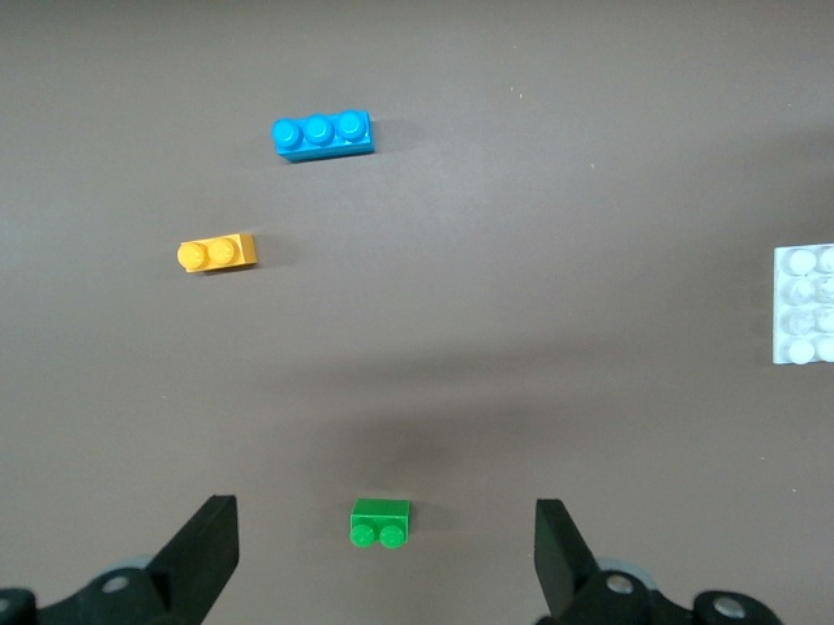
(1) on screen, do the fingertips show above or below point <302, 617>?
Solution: In the photo, the fingertips are above point <302, 617>.
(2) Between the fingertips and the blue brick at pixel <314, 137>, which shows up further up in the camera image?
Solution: The blue brick at pixel <314, 137> is further up in the camera image.
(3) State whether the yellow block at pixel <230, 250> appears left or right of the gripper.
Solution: To grasp the yellow block at pixel <230, 250>, the jaws have to slide left.
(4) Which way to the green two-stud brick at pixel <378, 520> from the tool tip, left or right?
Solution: Horizontally, the green two-stud brick at pixel <378, 520> is offset from the gripper to the left.
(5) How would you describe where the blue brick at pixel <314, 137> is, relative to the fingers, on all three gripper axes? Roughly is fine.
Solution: Getting the fingertips onto the blue brick at pixel <314, 137> requires moving 92 mm to the left, 206 mm up and 335 mm forward.
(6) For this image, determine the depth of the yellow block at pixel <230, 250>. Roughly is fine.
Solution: By my estimate, the yellow block at pixel <230, 250> is 500 mm from the camera.
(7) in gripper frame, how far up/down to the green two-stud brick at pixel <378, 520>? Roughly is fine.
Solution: For the arm to point straight at the green two-stud brick at pixel <378, 520>, its up/down shift in the end effector's frame is 188 mm down.
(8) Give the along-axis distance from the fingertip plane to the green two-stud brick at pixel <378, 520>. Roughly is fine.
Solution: The along-axis distance from the fingertips to the green two-stud brick at pixel <378, 520> works out to 362 mm.
